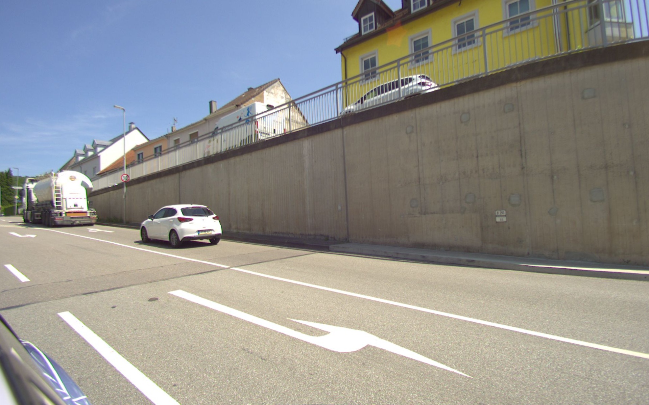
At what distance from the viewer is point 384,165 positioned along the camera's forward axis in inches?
414

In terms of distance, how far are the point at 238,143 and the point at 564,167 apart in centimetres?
1340

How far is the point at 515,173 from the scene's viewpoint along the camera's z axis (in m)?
8.24

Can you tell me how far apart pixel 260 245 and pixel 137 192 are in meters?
15.2

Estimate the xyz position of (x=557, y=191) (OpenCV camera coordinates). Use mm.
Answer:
(5457, -225, 7745)

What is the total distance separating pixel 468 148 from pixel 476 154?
0.85ft

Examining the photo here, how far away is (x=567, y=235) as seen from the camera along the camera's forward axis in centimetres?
762

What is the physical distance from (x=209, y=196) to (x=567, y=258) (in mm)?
14867

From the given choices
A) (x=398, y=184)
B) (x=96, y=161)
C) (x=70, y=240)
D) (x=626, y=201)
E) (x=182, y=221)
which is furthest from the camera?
(x=96, y=161)

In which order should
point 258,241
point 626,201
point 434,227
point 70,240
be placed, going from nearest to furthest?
point 626,201
point 434,227
point 258,241
point 70,240

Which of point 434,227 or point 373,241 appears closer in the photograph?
point 434,227

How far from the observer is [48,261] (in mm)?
9854

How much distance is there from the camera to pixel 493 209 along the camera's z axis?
8500 mm

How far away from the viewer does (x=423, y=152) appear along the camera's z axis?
9.73 meters

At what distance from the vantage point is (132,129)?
53.4 m

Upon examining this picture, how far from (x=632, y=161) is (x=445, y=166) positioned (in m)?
3.84

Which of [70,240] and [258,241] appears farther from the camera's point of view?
[70,240]

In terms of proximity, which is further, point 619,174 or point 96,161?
point 96,161

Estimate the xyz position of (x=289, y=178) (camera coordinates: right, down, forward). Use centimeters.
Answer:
(-118, -90, 1332)

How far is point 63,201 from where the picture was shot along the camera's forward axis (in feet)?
73.6

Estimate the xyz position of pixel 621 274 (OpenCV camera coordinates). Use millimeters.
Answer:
(5985, 1412, 6678)

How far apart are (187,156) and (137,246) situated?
22.6 m

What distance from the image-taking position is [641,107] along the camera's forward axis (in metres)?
7.16
